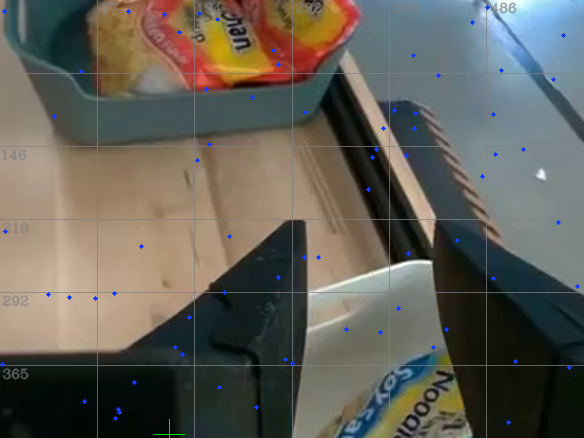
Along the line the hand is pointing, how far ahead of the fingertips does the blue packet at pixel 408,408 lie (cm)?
6 centimeters
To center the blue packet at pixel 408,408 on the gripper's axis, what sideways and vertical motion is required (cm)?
right by 2 centimeters; down by 11 centimeters
